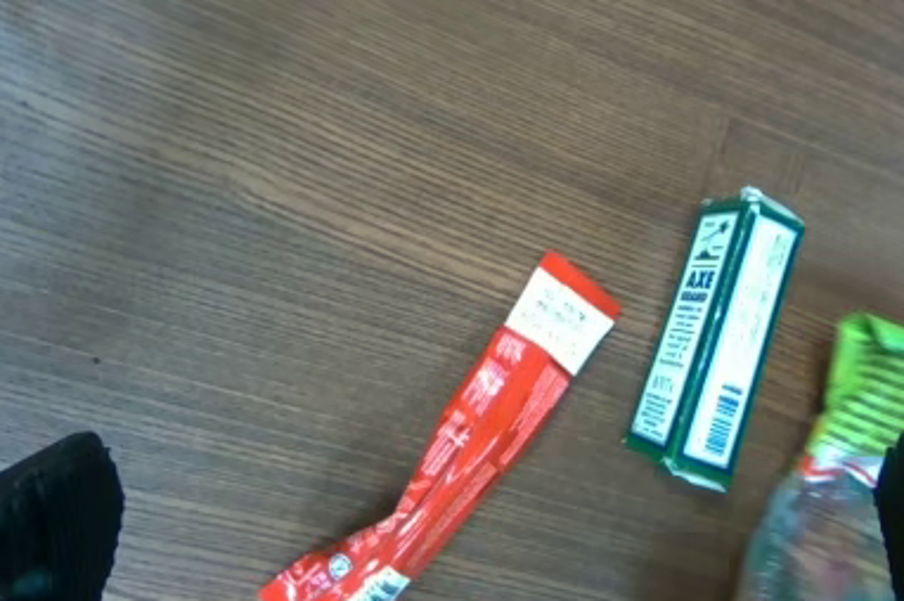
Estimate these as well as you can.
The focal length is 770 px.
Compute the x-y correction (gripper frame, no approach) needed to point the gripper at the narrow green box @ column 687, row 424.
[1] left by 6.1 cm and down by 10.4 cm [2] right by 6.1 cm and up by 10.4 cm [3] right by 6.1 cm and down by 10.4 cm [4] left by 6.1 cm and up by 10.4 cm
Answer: 3
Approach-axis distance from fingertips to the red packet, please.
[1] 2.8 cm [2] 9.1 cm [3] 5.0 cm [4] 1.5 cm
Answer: 2
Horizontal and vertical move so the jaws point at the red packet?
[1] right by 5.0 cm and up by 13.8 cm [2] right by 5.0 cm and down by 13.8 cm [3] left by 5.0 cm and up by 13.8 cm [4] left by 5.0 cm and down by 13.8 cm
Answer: 4
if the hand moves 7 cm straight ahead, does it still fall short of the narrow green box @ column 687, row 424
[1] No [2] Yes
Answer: 2
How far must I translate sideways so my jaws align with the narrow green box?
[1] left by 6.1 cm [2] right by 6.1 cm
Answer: 2
